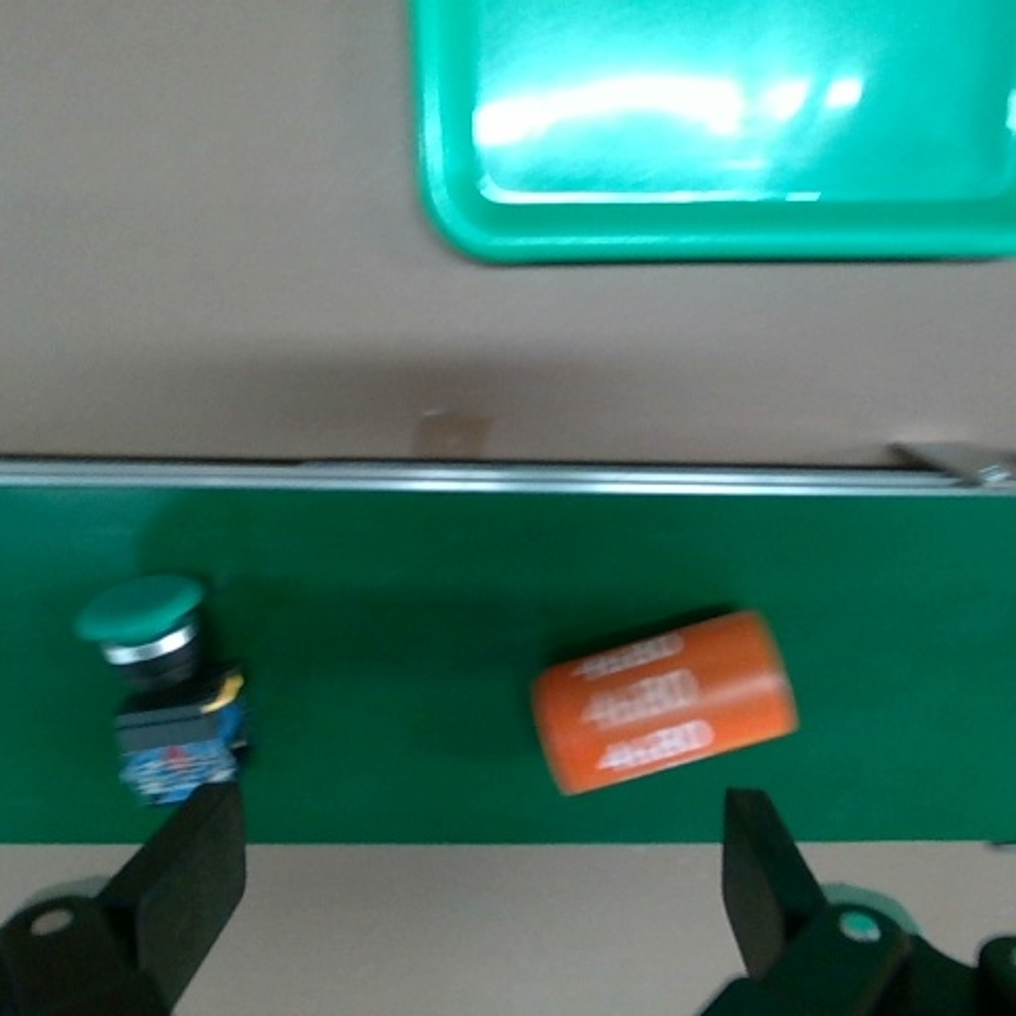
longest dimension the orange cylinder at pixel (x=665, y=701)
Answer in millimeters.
~87 millimeters
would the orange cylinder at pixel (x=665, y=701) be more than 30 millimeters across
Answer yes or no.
yes
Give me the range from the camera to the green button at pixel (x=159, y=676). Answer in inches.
~11 inches
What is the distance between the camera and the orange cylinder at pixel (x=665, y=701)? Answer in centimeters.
~28 centimeters
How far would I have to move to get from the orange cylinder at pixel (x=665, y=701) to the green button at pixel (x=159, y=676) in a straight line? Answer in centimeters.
~18 centimeters
